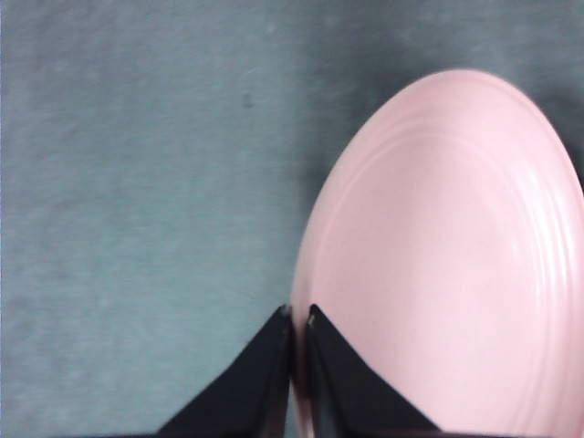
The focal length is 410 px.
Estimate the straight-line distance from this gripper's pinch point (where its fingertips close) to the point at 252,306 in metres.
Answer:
0.302

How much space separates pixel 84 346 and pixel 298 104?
0.334 m

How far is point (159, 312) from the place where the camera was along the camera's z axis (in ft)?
1.387

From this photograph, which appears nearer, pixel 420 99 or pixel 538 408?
pixel 420 99

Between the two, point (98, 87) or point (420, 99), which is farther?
point (98, 87)

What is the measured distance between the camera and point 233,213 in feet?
1.418

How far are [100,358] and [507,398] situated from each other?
37.4cm

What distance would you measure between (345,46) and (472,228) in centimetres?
31.6

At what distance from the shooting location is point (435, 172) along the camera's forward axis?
0.186 m

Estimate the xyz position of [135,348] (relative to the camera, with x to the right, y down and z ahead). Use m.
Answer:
(-0.165, 0.130, 0.419)

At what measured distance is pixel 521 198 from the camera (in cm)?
21.4

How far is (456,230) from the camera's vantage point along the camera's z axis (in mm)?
195

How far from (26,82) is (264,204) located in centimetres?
31.4

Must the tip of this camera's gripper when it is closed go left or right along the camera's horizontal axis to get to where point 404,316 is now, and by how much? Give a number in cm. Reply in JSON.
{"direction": "right", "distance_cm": 4.4}

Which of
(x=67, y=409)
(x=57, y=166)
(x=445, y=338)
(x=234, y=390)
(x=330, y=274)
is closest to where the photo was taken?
(x=234, y=390)

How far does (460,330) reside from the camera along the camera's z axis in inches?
7.75

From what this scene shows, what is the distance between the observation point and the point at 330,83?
1.460ft

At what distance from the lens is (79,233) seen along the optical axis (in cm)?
44.3

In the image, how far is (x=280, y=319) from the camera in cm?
11.1

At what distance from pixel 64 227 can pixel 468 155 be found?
416 mm

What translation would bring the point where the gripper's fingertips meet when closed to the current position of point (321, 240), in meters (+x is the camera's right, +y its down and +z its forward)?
(0.007, -0.022, 0.020)

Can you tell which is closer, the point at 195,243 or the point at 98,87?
the point at 195,243

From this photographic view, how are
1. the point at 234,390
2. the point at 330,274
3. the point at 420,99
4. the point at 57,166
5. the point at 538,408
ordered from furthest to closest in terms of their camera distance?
the point at 57,166, the point at 538,408, the point at 420,99, the point at 330,274, the point at 234,390

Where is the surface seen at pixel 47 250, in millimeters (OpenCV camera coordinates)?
(-267, 33, 443)

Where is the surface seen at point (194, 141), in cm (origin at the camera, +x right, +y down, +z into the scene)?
(-11.2, -8.4, 44.7)

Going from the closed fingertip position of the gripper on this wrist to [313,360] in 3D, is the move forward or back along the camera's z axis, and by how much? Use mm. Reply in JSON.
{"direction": "back", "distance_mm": 23}

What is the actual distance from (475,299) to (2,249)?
47.3 centimetres
